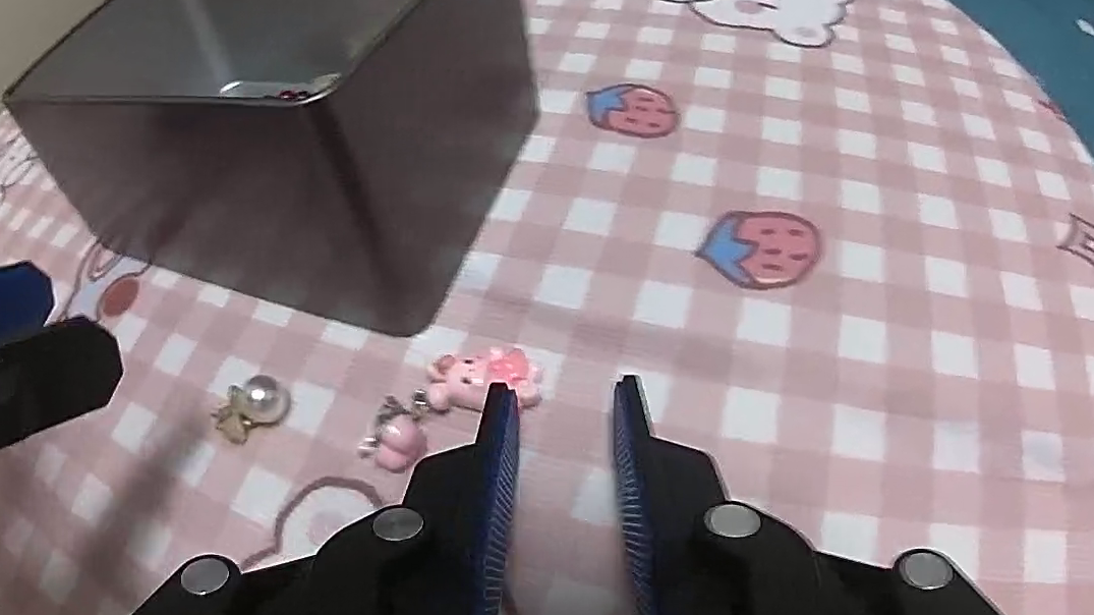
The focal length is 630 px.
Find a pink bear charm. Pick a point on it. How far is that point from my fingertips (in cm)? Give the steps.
Where the fingertips would meet: at (562, 428), depth ≈ 12.9 cm
Pink bear charm: at (464, 384), depth ≈ 13.8 cm
Ahead = object depth − fingertip depth = 13.8 − 12.9 = 0.9 cm
Right of the fingertips ≈ -2.2 cm
Down from the fingertips ≈ -0.7 cm
Distance = √(ahead² + right² + down²) = √(0.9² + (-2.2)² + (-0.7)²) = 2.5 cm
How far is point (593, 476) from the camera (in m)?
0.122
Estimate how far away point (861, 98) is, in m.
0.194
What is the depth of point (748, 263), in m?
0.153
